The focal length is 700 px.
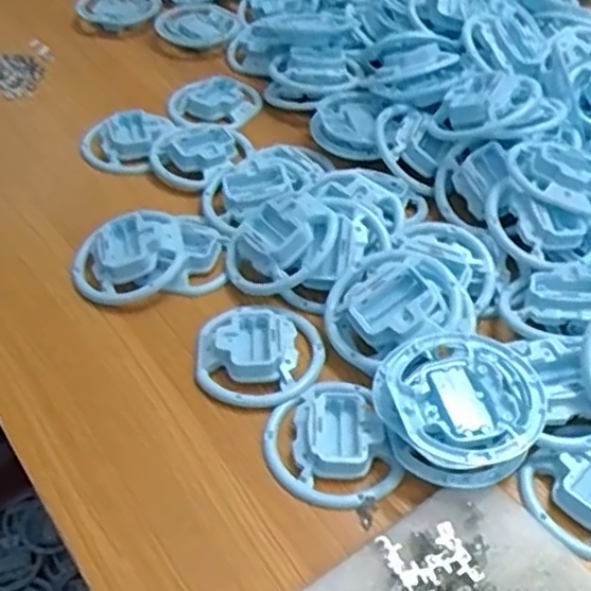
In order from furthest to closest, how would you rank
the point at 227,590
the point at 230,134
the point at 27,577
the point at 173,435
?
the point at 27,577 > the point at 230,134 > the point at 173,435 > the point at 227,590

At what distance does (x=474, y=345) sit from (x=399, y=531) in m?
0.14

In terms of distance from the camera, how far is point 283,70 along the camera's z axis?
801mm

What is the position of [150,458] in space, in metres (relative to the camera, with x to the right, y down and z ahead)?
(-0.104, 0.117, 0.491)

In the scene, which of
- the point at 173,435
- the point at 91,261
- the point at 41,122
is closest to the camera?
the point at 173,435

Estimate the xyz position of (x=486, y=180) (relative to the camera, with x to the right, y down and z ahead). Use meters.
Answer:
(0.172, -0.102, 0.653)

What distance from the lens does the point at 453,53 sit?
0.75 metres

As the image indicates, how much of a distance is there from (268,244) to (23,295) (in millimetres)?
213

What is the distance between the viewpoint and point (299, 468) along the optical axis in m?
0.47

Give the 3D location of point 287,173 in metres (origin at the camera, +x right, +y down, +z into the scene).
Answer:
(-0.008, -0.112, 0.671)

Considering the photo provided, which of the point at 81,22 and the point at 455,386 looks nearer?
the point at 455,386

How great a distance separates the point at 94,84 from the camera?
2.945ft

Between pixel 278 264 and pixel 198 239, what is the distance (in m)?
0.10

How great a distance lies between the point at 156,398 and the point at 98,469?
0.250ft

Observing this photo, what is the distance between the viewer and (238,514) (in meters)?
0.46

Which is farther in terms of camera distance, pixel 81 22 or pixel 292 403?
pixel 81 22

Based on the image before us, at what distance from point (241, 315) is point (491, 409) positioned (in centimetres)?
20.4

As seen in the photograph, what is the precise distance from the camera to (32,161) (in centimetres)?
96.8

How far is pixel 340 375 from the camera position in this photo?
547mm

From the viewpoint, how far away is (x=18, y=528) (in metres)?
1.15

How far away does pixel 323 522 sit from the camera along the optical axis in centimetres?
45.7

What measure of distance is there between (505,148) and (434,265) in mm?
167
